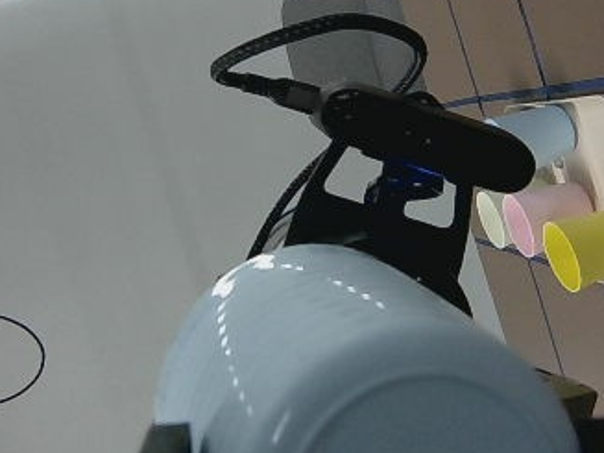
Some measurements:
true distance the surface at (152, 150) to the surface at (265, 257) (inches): 95.8
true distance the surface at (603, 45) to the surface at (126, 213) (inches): 77.1
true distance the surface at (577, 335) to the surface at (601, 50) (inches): 18.4
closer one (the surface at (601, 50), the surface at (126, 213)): surface at (601, 50)
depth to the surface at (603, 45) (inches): 32.8
